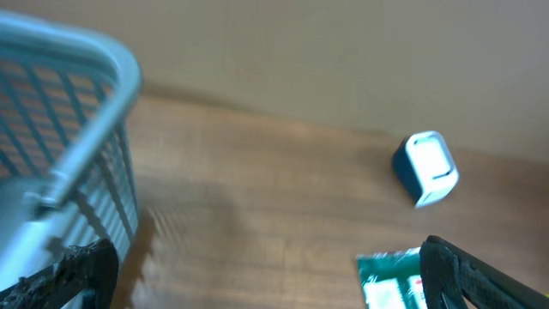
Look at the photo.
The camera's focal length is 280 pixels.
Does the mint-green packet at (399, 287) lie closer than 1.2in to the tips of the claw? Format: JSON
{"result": false}
